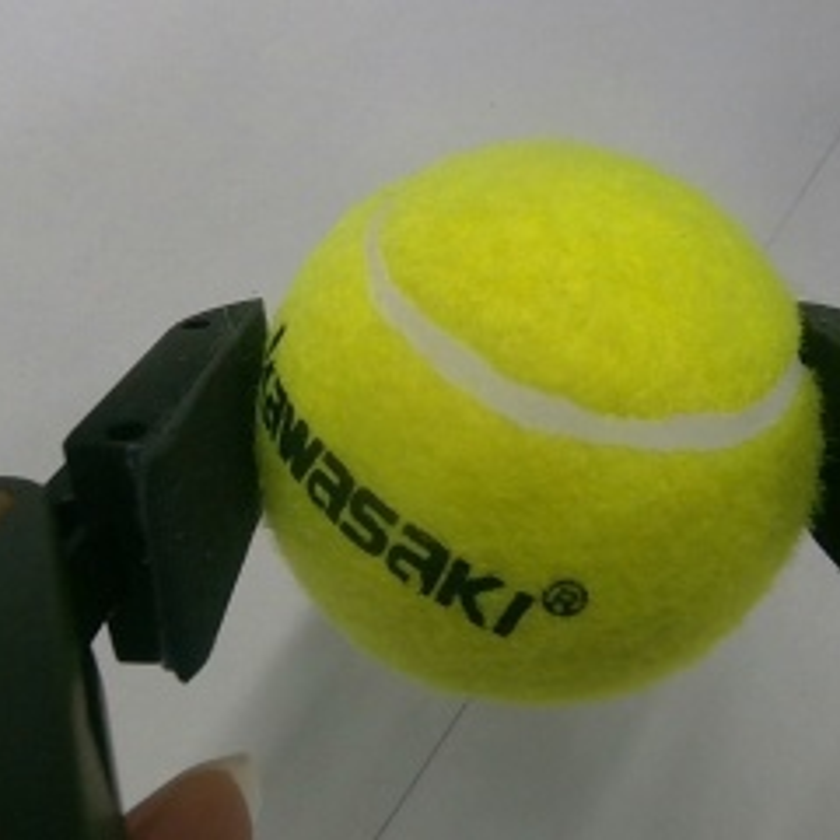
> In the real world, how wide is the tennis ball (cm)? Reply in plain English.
The tennis ball measures 7.0 cm across.
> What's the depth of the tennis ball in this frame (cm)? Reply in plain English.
The camera is separated from the tennis ball by 7.8 cm.
